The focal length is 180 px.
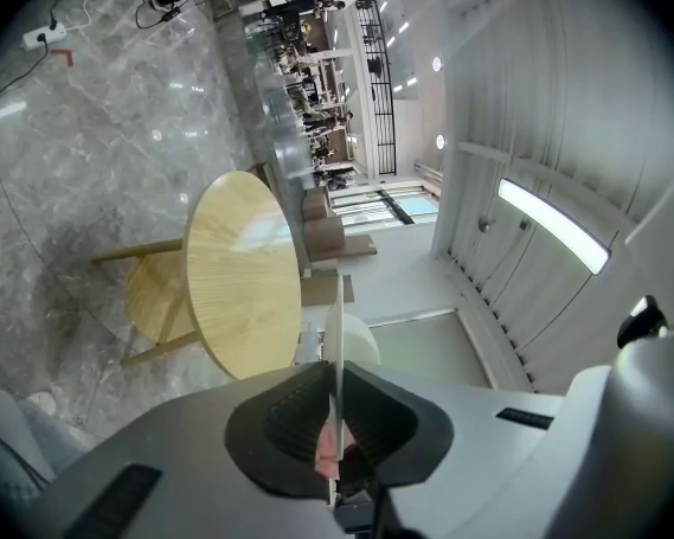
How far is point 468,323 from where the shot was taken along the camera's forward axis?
217.3 cm

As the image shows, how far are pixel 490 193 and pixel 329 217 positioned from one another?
100.13 inches

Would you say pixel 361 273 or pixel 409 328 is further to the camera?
pixel 361 273

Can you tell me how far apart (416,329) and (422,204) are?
175.72 inches

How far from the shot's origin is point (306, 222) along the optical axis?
10.659 ft

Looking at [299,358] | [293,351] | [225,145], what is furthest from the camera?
[299,358]

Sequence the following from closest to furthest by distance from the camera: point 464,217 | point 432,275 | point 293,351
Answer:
point 293,351, point 464,217, point 432,275

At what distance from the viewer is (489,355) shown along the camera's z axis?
1759 mm

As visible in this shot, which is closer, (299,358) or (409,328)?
(299,358)

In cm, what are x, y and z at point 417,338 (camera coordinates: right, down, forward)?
(111.9, 95.0, 227.2)

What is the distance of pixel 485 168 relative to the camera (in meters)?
1.689

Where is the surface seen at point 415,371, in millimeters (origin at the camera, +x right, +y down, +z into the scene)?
(991, 1284, 1974)

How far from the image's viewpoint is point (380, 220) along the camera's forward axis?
15.850 feet

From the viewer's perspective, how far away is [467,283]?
96.13 inches

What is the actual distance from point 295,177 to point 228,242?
128.29 inches

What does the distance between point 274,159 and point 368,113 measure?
191.06 inches

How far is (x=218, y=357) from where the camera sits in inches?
9.54

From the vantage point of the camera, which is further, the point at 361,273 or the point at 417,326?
the point at 361,273

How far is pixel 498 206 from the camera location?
1.651m

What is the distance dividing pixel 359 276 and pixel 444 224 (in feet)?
5.523

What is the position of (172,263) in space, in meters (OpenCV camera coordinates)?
(-0.625, -0.027, 0.540)

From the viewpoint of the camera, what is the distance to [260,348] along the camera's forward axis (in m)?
0.380

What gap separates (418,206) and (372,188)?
1.746 metres
